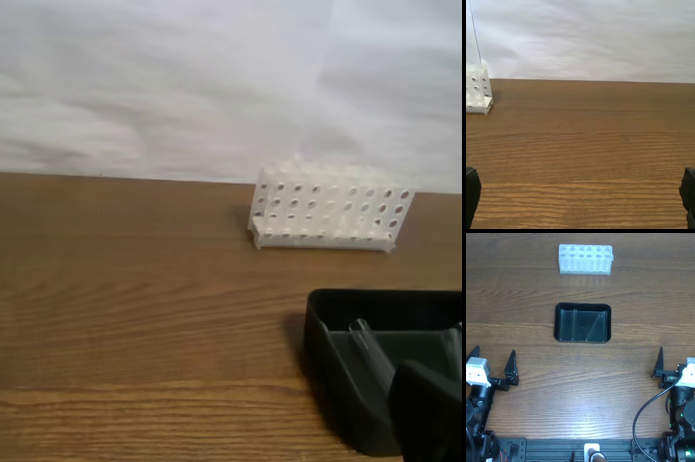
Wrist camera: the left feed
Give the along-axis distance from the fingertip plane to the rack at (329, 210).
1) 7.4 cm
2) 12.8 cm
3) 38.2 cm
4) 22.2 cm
3
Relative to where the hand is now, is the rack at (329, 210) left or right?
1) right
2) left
1
